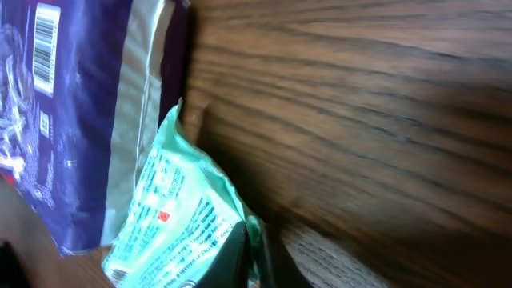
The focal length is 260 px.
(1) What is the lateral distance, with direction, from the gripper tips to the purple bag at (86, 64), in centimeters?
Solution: left: 6.4 cm
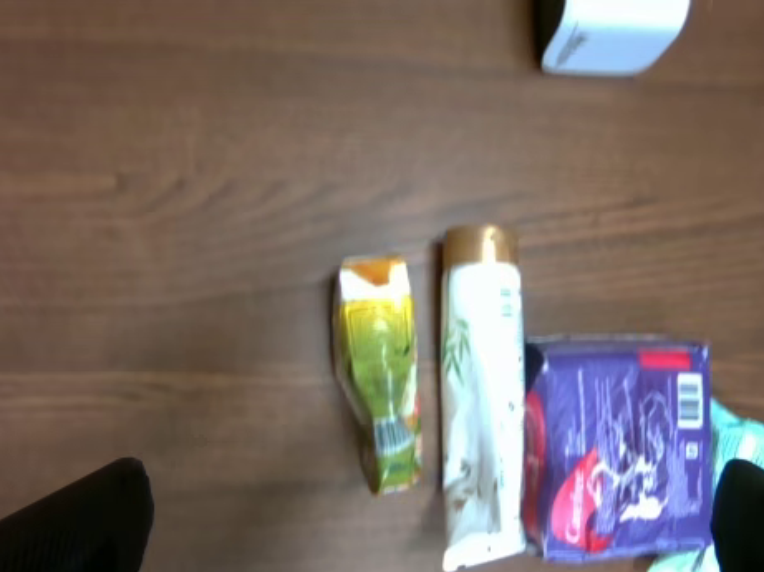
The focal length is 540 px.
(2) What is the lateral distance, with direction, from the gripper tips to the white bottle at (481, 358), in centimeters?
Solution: right: 3.5 cm
